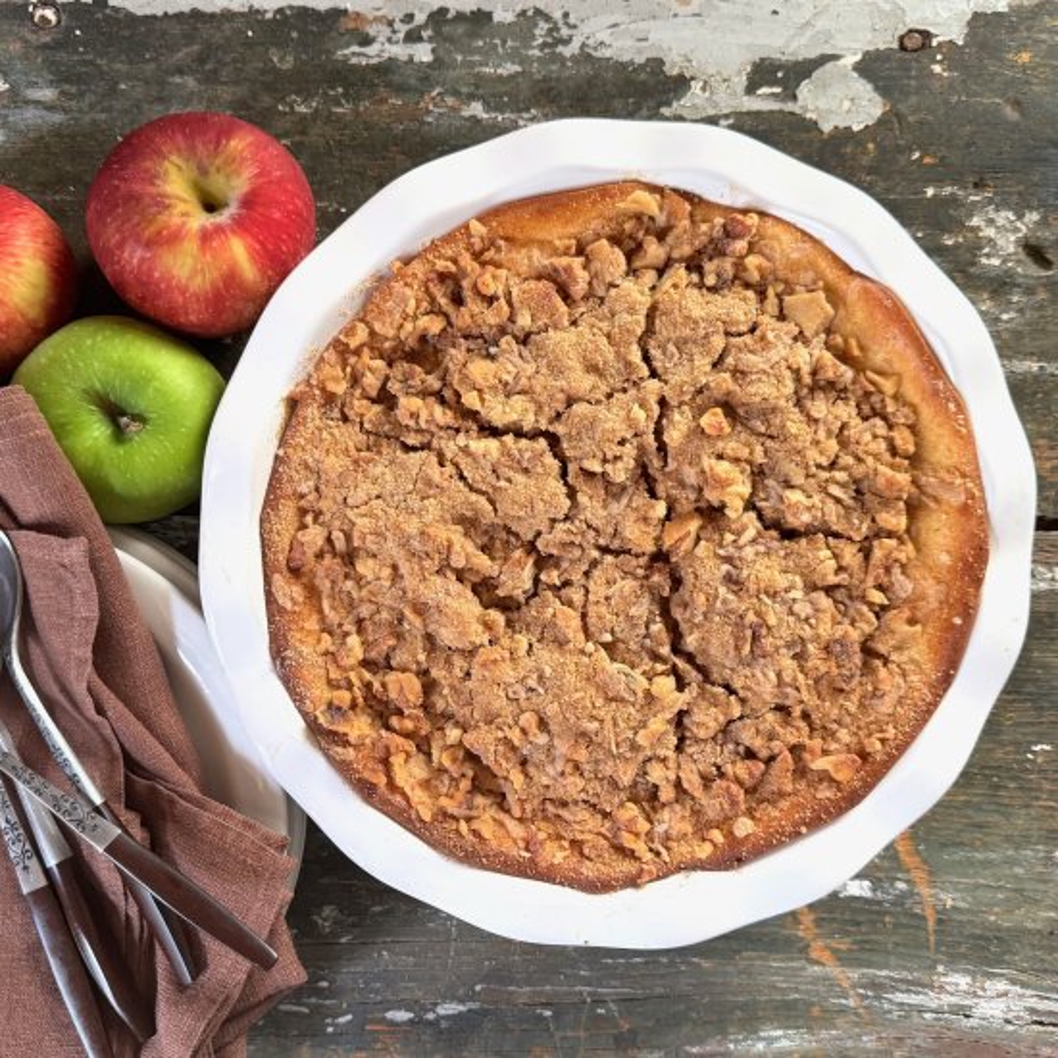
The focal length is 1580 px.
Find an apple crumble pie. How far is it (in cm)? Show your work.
Pixel: (620, 535)
Edge pixels: (279, 668), (960, 408)
Apparent size = sqrt((960 - 279)^2 + (668 - 408)^2) = 729 px
Actual size ≈ 24.2 cm
Distance from the camera = focal length * actual size / apparent size = 1580 * 24.2 / 729 = 52.4 cm
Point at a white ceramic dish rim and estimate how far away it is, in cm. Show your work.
Pixel: (339, 299)
Edge pixels: (501, 137), (720, 933)
Apparent size = sqrt((720 - 501)^2 + (933 - 137)^2) = 826 px
Actual size ≈ 27.7 cm
Distance from the camera = focal length * actual size / apparent size = 1580 * 27.7 / 826 = 53.0 cm
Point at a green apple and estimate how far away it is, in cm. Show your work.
Pixel: (125, 412)
Edge pixels: (70, 324), (185, 504)
Apparent size = sqrt((185 - 70)^2 + (504 - 324)^2) = 214 px
Actual size ≈ 7.3 cm
Distance from the camera = focal length * actual size / apparent size = 1580 * 7.3 / 214 = 53.9 cm
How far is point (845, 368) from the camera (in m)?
0.51
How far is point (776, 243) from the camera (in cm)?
51.5
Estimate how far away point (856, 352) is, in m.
0.52
